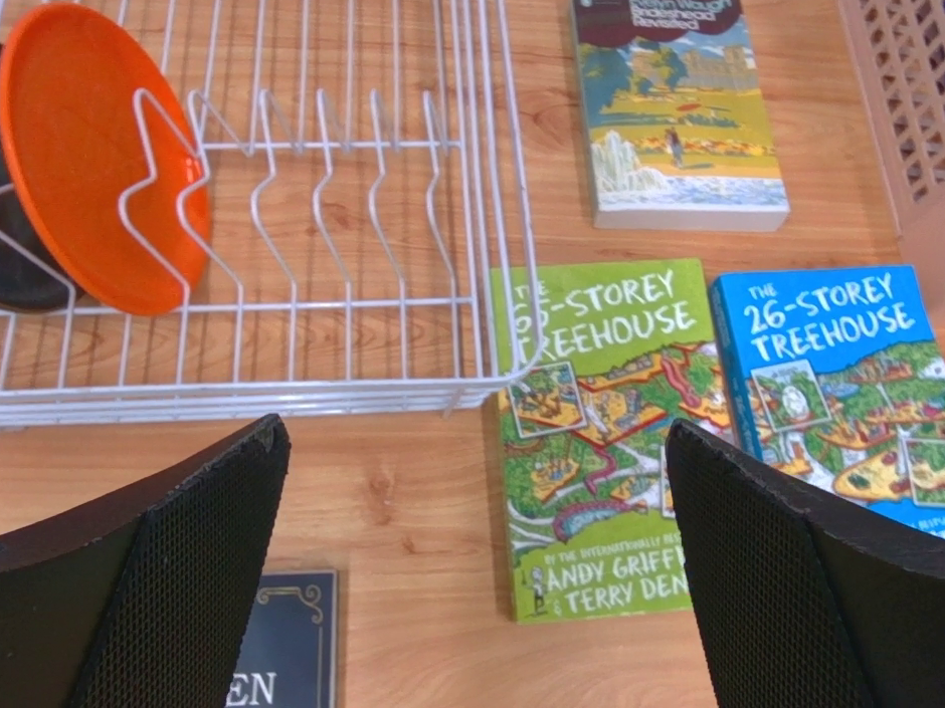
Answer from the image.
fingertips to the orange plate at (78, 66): 28.7 centimeters
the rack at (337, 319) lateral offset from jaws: 8.6 centimeters to the left
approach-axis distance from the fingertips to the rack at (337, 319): 18.4 centimeters
